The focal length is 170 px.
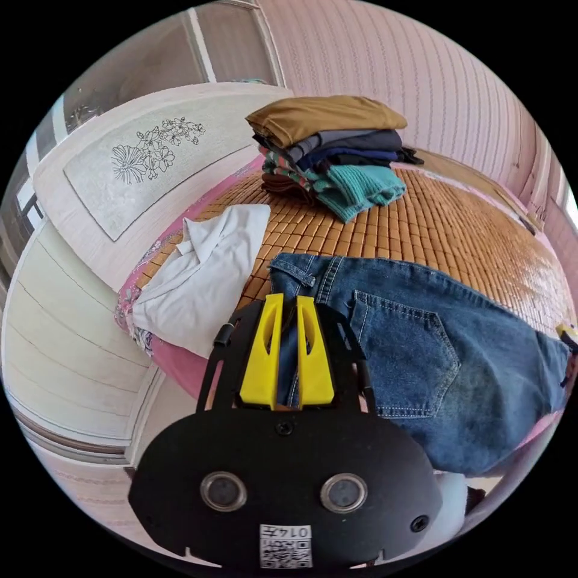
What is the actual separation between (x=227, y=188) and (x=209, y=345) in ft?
2.233

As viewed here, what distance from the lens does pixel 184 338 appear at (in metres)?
0.243

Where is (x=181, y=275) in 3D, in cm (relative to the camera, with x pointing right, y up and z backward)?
(-22.2, 4.0, -30.2)

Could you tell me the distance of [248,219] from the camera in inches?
14.11

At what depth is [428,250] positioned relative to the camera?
0.281 m

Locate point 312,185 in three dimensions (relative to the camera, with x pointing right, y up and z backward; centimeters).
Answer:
(5.0, 25.5, -34.7)

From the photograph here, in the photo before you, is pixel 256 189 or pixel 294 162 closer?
pixel 294 162

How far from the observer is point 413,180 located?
0.479 meters

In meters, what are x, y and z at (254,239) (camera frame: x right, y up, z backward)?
(-0.076, 0.116, -0.343)

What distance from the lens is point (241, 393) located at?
61 mm

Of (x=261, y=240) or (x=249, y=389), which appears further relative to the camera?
(x=261, y=240)

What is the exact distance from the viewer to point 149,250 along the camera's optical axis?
0.472 m

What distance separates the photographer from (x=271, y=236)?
0.369 meters

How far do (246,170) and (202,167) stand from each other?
0.837 feet

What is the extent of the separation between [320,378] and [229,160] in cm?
102.7

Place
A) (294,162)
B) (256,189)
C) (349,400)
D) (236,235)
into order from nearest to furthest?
(349,400), (294,162), (236,235), (256,189)

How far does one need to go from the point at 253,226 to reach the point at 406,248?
0.329 m

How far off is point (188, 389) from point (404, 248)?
47.7cm

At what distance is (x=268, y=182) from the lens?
45.6cm

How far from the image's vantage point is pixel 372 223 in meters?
0.348

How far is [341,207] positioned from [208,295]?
340 mm

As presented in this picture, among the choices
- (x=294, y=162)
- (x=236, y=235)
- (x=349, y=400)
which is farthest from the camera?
(x=236, y=235)
